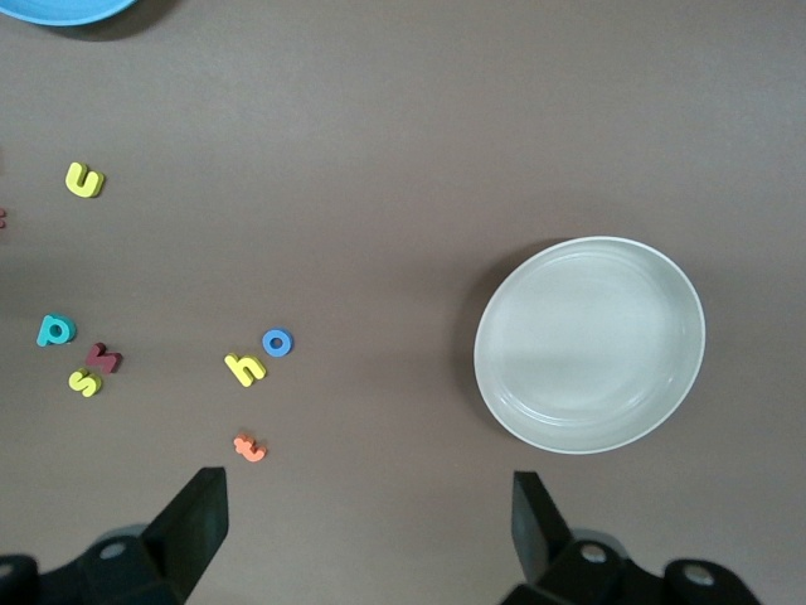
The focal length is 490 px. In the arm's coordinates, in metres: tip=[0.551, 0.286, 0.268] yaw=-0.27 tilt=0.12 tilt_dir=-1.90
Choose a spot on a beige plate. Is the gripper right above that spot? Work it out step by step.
Beige plate: at (590, 344)
Spot straight below the gripper: (392, 298)
Gap right in the image ≈ 0.176 m
Gap up in the image ≈ -0.043 m
Image right, in the arm's axes = (cos(yaw), sin(yaw)) = (cos(-0.27), sin(-0.27)) = (0.964, -0.267)
Image up, in the arm's axes = (-sin(yaw), cos(yaw)) = (0.267, 0.964)
Move = gap right × image right + gap up × image up = 0.176 × (0.964, -0.267) + (-0.043) × (0.267, 0.964) = (0.158, -0.088) m
New position = tip + move = (0.551, 0.286) + (0.158, -0.088) = (0.709, 0.198) m
Length of the move = √(0.158² + (-0.088)²) = 0.181 m
Lined up (within 0.02 m)? 0.181 ≥ 0.02, so no
